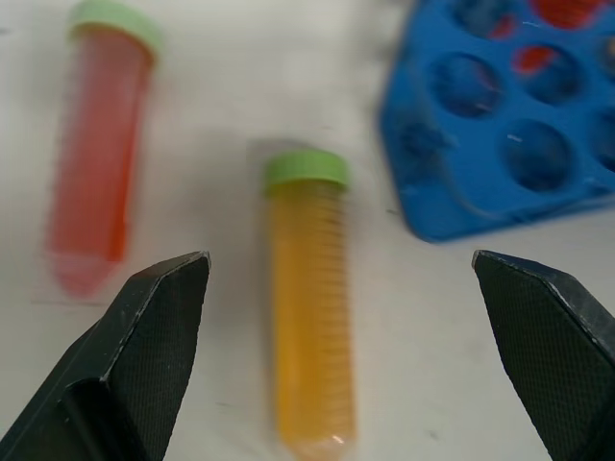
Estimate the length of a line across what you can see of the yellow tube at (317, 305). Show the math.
Real span ≈ 2.8 cm
Endpoints: (274, 307), (347, 305)
Apparent span = sqrt((347 - 274)^2 + (307 - 305)^2) = 73 px
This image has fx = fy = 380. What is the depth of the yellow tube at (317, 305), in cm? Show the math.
Depth = focal length * real span / apparent span = 380 * 2.8 / 73 = 14.6 cm
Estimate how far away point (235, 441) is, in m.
0.137
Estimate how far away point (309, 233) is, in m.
0.144
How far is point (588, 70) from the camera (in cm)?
15.4
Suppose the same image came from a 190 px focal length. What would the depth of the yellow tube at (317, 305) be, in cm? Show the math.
Depth = focal length * real span / apparent span = 190 * 2.8 / 73 = 7.3 cm
